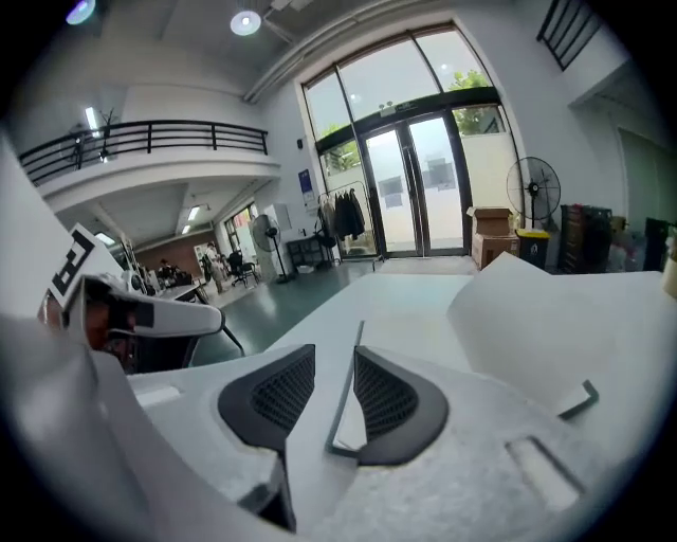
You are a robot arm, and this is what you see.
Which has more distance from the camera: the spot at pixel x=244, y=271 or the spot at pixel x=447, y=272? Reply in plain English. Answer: Between the spot at pixel x=447, y=272 and the spot at pixel x=244, y=271, the more distant from the lens is the spot at pixel x=244, y=271.
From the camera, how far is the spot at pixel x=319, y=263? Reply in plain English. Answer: Relative to the camera, the spot at pixel x=319, y=263 sits at a depth of 3.4 meters.
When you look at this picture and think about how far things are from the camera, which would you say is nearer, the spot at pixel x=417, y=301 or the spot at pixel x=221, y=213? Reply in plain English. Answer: Of the spot at pixel x=417, y=301 and the spot at pixel x=221, y=213, the shallower in depth is the spot at pixel x=417, y=301.
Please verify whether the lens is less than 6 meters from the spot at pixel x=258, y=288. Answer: Yes
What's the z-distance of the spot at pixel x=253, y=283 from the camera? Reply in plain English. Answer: The spot at pixel x=253, y=283 is at a depth of 4.1 meters.
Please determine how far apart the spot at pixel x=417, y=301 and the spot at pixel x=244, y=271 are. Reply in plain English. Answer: As the crow flies, the spot at pixel x=417, y=301 to the spot at pixel x=244, y=271 is 5.3 meters.
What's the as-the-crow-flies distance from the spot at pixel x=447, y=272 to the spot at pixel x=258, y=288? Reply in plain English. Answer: The spot at pixel x=258, y=288 lies at a distance from the spot at pixel x=447, y=272 of about 3.6 meters.
